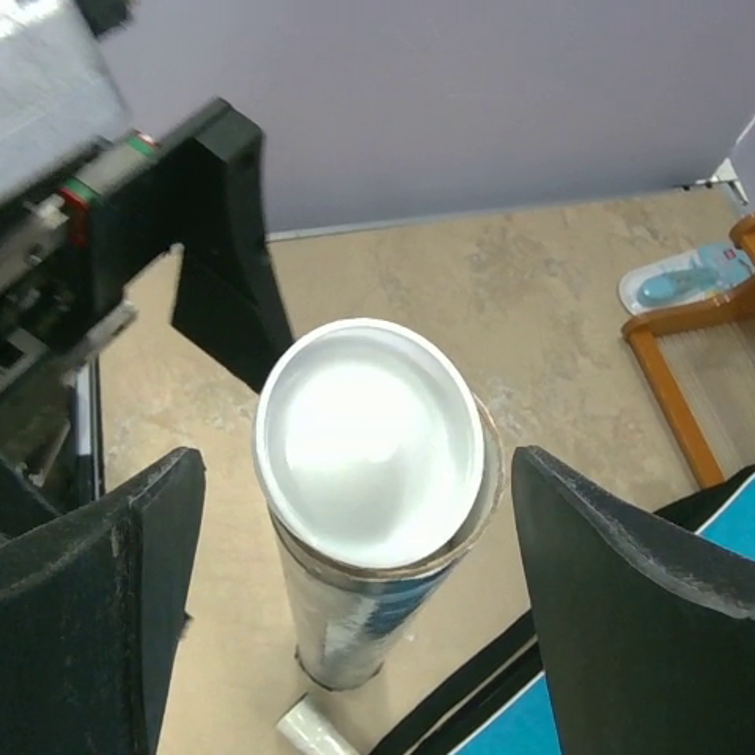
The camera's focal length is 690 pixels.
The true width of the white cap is 6.4 centimetres.
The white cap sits 18.8 centimetres from the camera.
